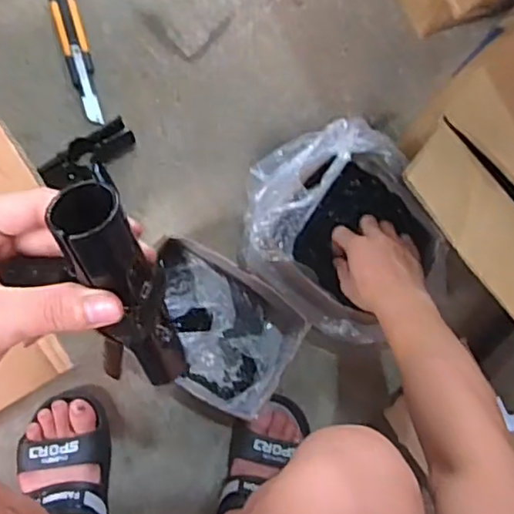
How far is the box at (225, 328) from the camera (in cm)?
76.3
